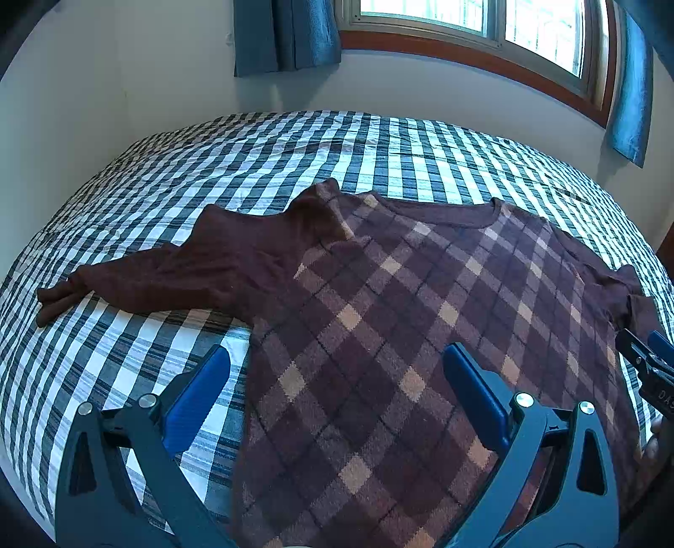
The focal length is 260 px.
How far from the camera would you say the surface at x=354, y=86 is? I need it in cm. 64.9 centimetres
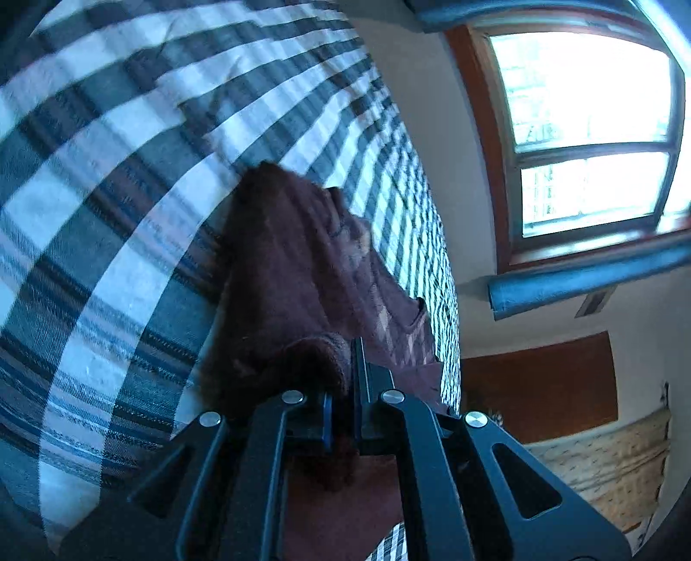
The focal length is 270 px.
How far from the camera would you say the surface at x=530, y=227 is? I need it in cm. 107.3 centimetres
